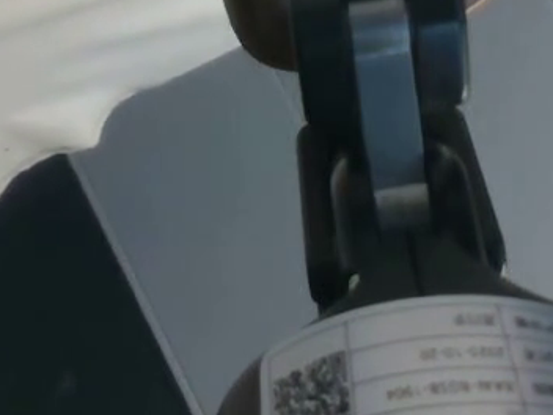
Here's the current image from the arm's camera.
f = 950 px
Depth to pixel column 62, row 93, please.
a) 1.13 meters
b) 0.73 meters

b

I need to know if pixel column 252, row 137 is closer than 0.8 meters to the camera.
a) Yes
b) No

b

Give the depth of pixel column 173, row 135 relative to the camera.
a) 1.56 meters
b) 1.06 meters

a

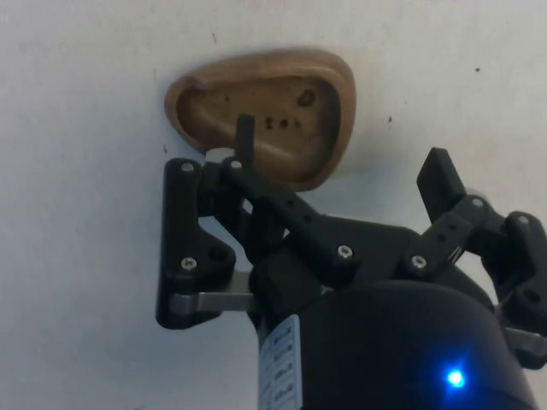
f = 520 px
Depth to pixel column 334, row 71, please.
a) 0.24 meters
b) 0.53 meters

a

I need to know if pixel column 100, row 150 is closer than 0.7 meters to the camera.
a) Yes
b) No

a

Give the depth of pixel column 82, row 321 relative to the camera.
a) 0.09 meters
b) 0.18 meters
c) 0.37 meters

c

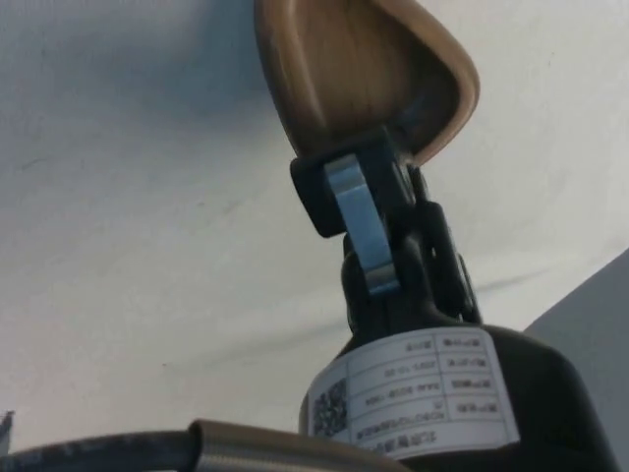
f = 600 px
Depth to pixel column 483, row 265, please.
a) 0.48 meters
b) 0.23 meters

a

I need to know if pixel column 574, row 245 is closer than 0.4 meters to the camera.
a) Yes
b) No

b

Give the depth of pixel column 46, row 325 relative to the camera.
a) 0.54 meters
b) 0.35 meters
c) 0.22 meters
d) 0.14 meters

b

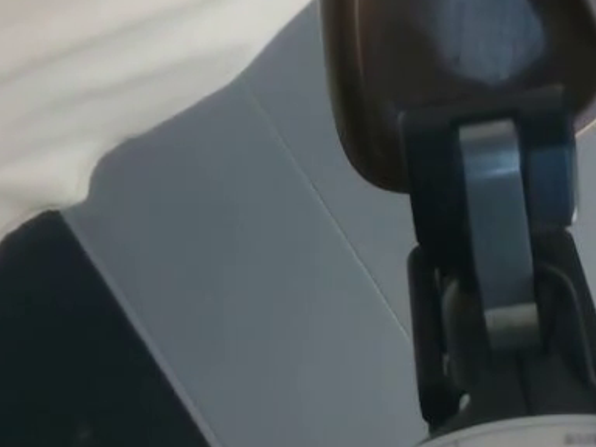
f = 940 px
Depth to pixel column 103, row 320, please.
a) 0.80 meters
b) 1.62 meters

b

I need to know if pixel column 165, row 30 is closer than 1 meter to the camera.
a) Yes
b) No

a

Give the depth of pixel column 162, row 391 relative to the camera.
a) 2.96 meters
b) 1.61 meters

b

